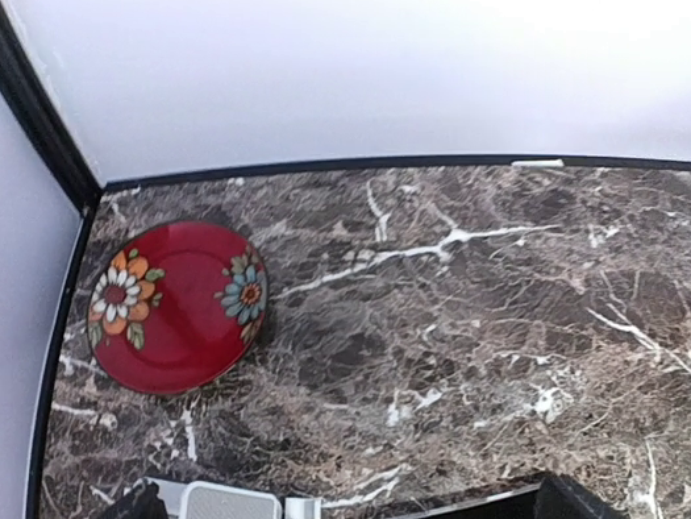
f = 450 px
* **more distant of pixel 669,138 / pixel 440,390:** pixel 669,138
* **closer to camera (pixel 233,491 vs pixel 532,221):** pixel 233,491
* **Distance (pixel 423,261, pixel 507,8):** 23.2 centimeters
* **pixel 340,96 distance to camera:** 40.5 centimeters
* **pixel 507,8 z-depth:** 32.8 centimeters
